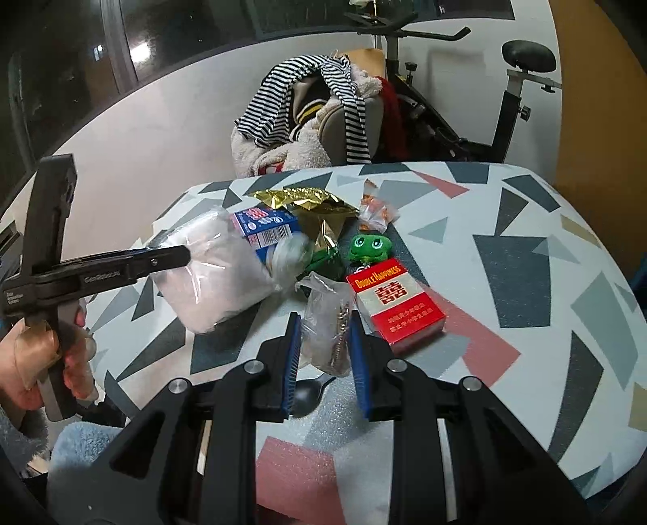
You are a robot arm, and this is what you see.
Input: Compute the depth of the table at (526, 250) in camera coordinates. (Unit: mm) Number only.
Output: 234
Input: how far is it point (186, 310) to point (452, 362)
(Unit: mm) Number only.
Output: 241
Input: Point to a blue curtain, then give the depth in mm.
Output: blue curtain not visible
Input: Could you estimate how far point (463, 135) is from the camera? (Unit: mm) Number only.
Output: 1007
